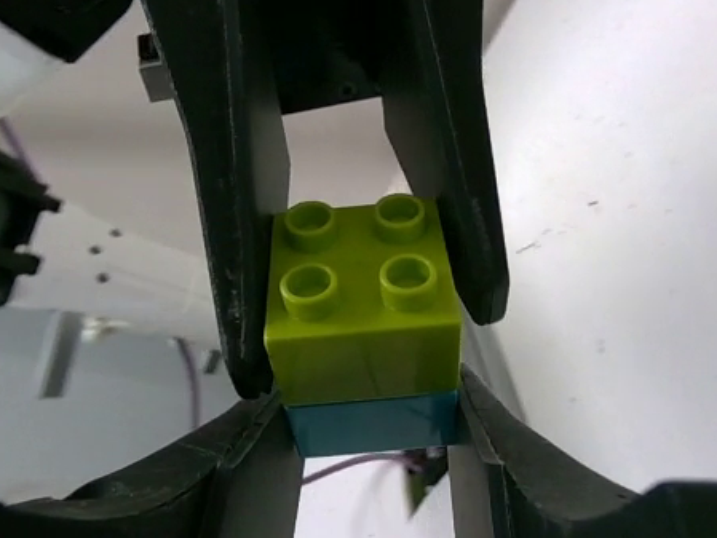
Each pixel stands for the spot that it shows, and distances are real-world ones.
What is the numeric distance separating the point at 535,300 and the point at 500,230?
0.370m

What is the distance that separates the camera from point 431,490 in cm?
51.9

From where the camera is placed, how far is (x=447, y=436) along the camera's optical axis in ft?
0.393

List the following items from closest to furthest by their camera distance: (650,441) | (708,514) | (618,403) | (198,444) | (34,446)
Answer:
(708,514), (198,444), (650,441), (618,403), (34,446)

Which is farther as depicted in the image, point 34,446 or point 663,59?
point 34,446

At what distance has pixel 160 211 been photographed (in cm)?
78.5

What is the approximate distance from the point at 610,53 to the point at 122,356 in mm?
1991

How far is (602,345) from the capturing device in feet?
1.263

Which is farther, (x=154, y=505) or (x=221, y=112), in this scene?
(x=221, y=112)

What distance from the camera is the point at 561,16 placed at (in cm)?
53.7

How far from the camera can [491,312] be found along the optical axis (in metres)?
0.108

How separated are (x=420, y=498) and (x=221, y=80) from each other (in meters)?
0.494

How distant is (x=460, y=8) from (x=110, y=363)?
2.201 meters

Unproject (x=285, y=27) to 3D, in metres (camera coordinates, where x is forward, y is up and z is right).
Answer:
(0.149, 0.056, -0.017)

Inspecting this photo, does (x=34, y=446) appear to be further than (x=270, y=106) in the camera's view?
Yes

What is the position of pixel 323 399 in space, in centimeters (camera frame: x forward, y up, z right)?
(11.0, -2.3, -0.6)

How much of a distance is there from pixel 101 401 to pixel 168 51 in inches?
85.25

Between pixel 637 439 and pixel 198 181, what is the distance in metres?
0.319

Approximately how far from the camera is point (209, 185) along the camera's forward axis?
101mm

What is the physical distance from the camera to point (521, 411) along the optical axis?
443 mm

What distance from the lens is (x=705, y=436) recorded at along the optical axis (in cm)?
30.0

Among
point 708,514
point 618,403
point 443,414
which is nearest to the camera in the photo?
point 708,514

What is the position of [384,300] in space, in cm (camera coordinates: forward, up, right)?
(10.0, -0.5, 0.4)
